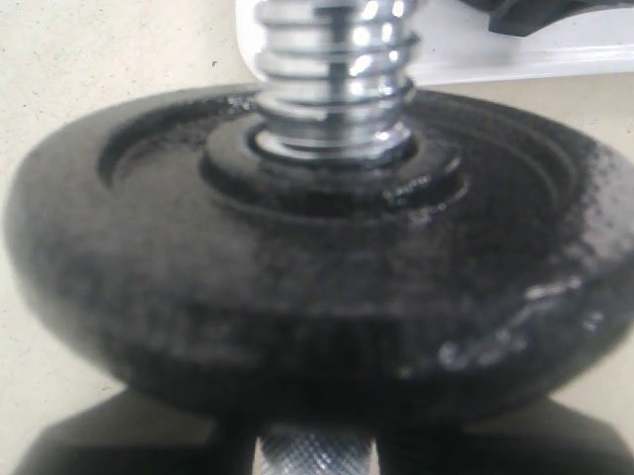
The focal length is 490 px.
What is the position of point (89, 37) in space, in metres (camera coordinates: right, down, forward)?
(-0.131, -0.104, 0.286)

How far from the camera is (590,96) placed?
0.265 meters

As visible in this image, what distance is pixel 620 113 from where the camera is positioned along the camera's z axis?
0.858ft

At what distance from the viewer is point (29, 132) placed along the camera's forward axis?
27.2cm

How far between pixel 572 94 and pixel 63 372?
0.297 metres

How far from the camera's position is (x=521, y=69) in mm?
268

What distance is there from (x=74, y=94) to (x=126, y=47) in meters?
0.039

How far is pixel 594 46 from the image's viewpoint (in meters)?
0.268

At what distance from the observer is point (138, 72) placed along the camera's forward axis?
0.279m

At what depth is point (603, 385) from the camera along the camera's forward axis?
0.226 meters

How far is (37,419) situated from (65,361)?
0.028 meters

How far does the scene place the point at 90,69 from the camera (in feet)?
0.920

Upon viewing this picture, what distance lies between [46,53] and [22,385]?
18.2 centimetres

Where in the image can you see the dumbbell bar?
(333, 58)

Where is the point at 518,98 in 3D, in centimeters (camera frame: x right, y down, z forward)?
(11.0, -6.4, 26.7)
